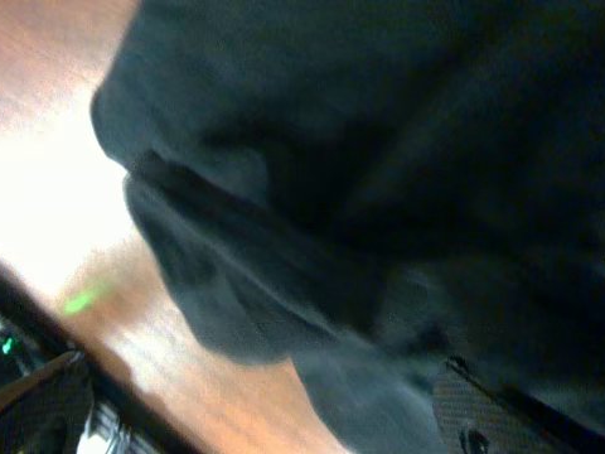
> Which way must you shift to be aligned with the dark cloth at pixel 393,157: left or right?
right
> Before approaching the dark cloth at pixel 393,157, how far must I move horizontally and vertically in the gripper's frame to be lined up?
right 2.0 inches, up 1.2 inches
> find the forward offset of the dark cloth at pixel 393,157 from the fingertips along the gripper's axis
3.3 inches
